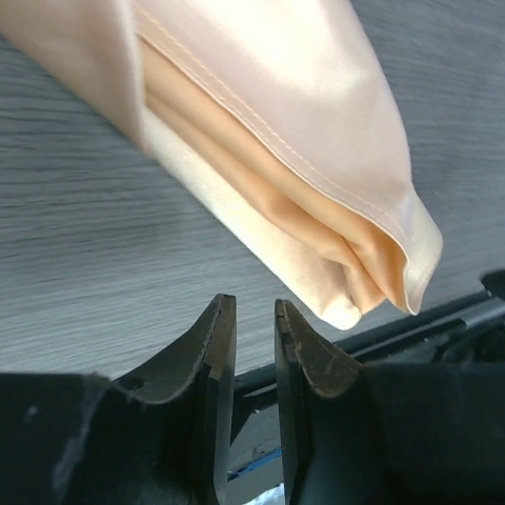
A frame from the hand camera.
- Along the line the hand is pointing, how far ahead of the fingertips does the cloth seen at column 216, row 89 lie?
- Approx. 0.029m.
- How far left/right must the TCP travel to sit in line with the cloth?
- Left by 0.010m.
